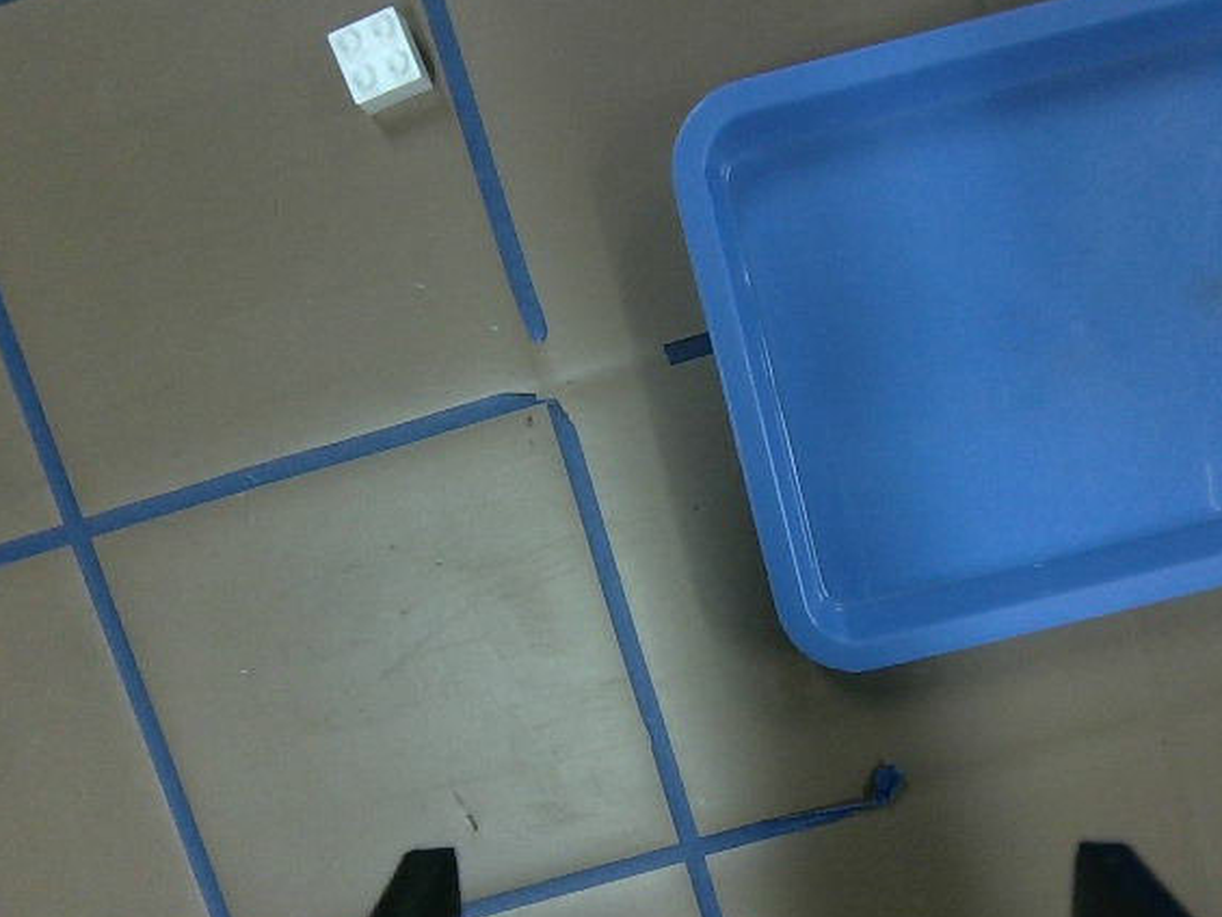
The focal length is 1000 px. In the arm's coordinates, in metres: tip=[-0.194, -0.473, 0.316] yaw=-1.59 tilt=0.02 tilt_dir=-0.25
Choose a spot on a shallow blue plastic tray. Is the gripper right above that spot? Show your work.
Shallow blue plastic tray: at (1037, 264)
Where the gripper would land: (721, 554)
Error right in the picture ≈ 0.147 m
Error up in the picture ≈ 0.134 m
Picture right, in the arm's axes = (cos(yaw), sin(yaw)) = (cos(-1.59), sin(-1.59)) = (-0.019, -1.000)
Picture up, in the arm's axes = (-sin(yaw), cos(yaw)) = (1.000, -0.019)
Move = error right × picture right + error up × picture up = 0.147 × (-0.019, -1.000) + 0.134 × (1.000, -0.019) = (0.131, -0.150) m
Goal = tip + move = (-0.194, -0.473) + (0.131, -0.150) = (-0.063, -0.623) m
Length of the move = √(0.131² + (-0.150)²) = 0.199 m
Lined up (within 0.02 m)? 0.199 ≥ 0.02, so no
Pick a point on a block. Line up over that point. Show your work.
Block: at (377, 55)
Where the gripper would land: (721, 554)
Error right in the picture ≈ -0.146 m
Error up in the picture ≈ 0.225 m
Picture right, in the arm's axes = (cos(yaw), sin(yaw)) = (cos(-1.59), sin(-1.59)) = (-0.019, -1.000)
Picture up, in the arm's axes = (-sin(yaw), cos(yaw)) = (1.000, -0.019)
Move = error right × picture right + error up × picture up = -0.146 × (-0.019, -1.000) + 0.225 × (1.000, -0.019) = (0.228, 0.142) m
Goal = tip + move = (-0.194, -0.473) + (0.228, 0.142) = (0.034, -0.331) m
Length of the move = √(0.228² + 0.142²) = 0.269 m
Lined up to begin with (within 0.02 m)? 0.269 ≥ 0.02, so no
